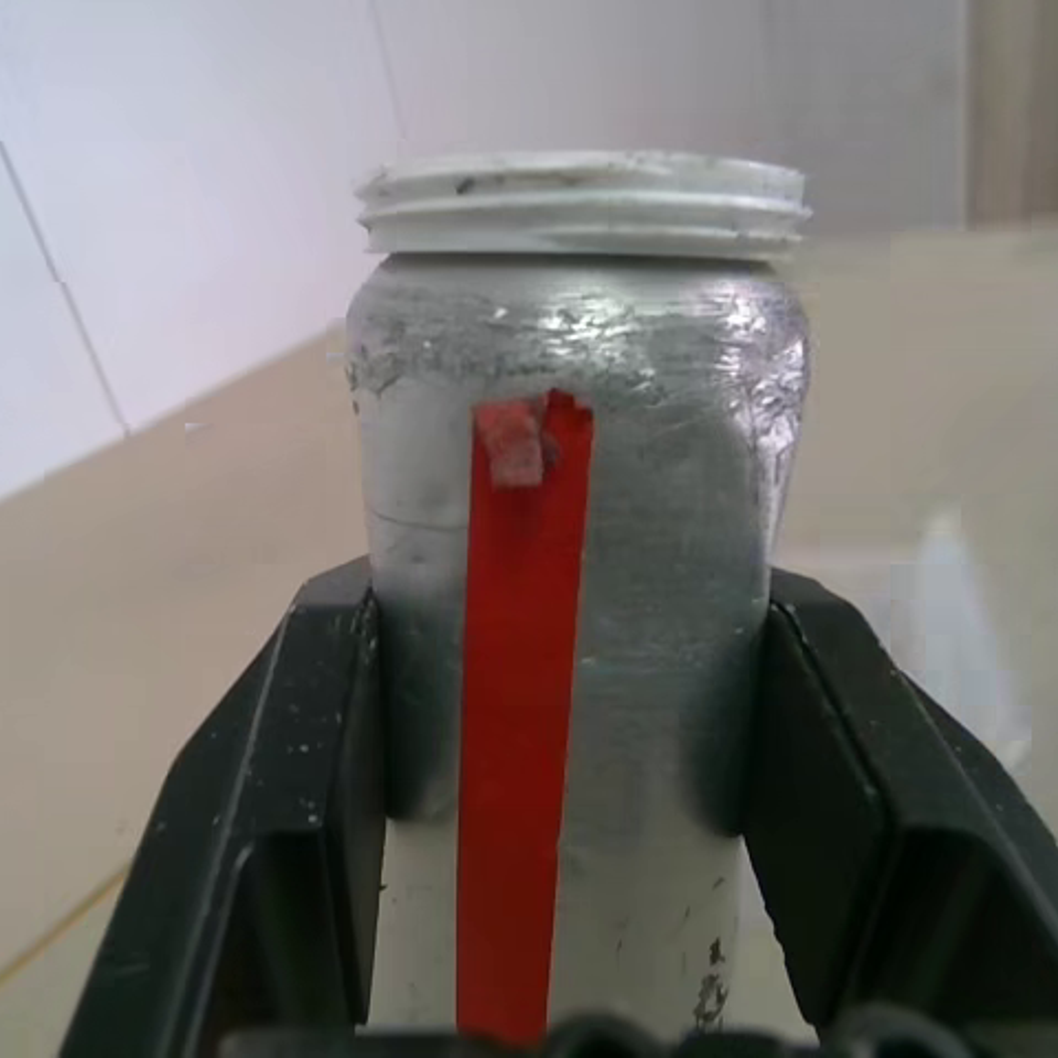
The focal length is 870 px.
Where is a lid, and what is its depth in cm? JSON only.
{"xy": [651, 203], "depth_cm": 6.5}
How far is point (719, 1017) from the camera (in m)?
0.093
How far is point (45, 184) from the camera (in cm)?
64.2
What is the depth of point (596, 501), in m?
0.067
